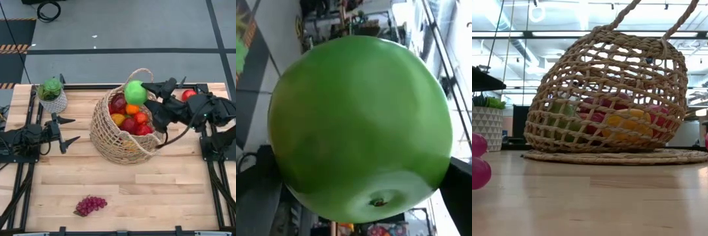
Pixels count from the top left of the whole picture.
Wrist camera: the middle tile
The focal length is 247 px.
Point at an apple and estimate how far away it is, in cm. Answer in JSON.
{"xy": [360, 127], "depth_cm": 7.7}
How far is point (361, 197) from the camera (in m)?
0.085
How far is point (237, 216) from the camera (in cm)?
6.6
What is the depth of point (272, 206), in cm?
9.1
